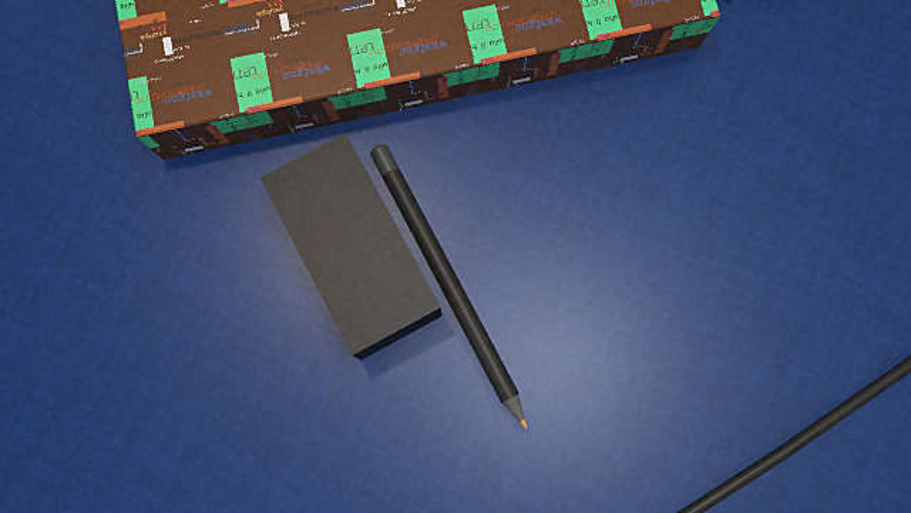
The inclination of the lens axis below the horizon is 79 deg.
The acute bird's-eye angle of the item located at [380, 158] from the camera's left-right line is 62 deg.
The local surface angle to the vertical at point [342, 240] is 90 deg.
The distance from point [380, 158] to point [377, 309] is 0.075 meters.
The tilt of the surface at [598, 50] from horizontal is 90 deg.
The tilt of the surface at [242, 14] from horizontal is 0 deg.
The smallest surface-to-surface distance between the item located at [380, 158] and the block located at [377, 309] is 0.005 meters.
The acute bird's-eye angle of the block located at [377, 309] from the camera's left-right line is 61 deg.
